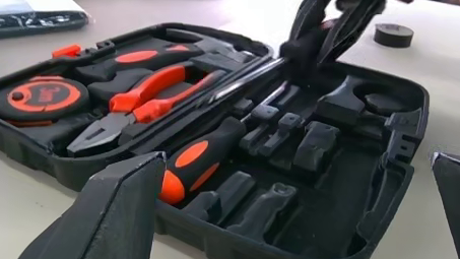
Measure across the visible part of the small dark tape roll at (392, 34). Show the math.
Physical span ≈ 4.8 cm
Opposite edges: (375, 32), (412, 38)
Span in the image = √((412 - 375)² + (38 - 32)²) = 37 px
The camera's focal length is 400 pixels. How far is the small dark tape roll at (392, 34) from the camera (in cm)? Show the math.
Depth = focal length · physical span / span in the image = 400 · 4.8 / 37 = 51.9 cm
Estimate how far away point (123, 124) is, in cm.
26.2
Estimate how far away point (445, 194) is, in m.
0.098
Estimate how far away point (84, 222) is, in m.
0.067
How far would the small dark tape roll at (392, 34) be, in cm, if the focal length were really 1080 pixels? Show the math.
Depth = focal length · physical span / span in the image = 1080 · 4.8 / 37 = 140.1 cm
